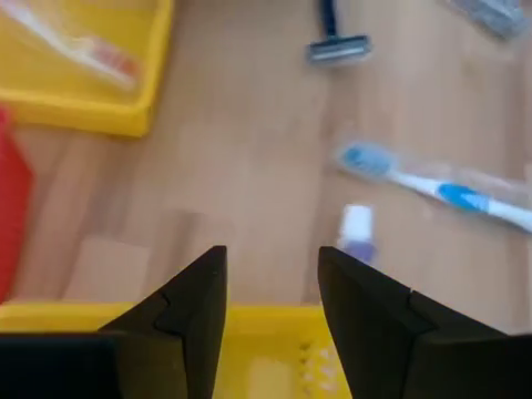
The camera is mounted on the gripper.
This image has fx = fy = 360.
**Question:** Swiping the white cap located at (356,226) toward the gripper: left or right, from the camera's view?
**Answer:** left

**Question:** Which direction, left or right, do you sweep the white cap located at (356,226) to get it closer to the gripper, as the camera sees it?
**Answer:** left

